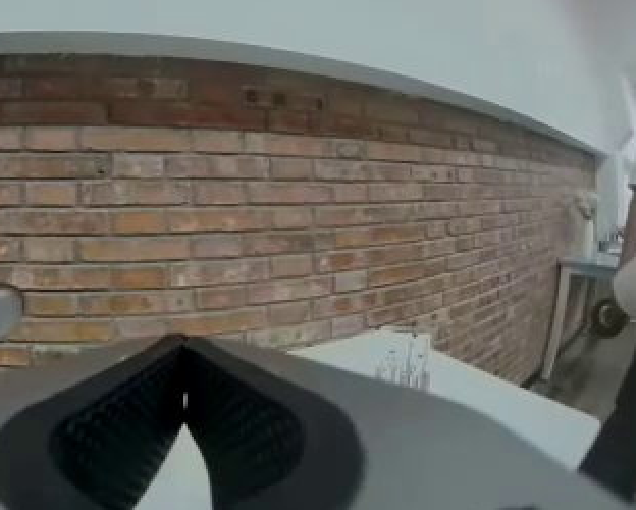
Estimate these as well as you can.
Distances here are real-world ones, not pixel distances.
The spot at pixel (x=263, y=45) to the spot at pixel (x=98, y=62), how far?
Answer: It's about 34.9 cm.
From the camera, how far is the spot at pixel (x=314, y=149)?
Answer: Somewhere near 75.1 cm.
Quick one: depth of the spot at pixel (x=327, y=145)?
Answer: The depth is 77.0 cm.
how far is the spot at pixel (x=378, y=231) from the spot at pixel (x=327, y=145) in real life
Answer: It's about 28.2 cm.
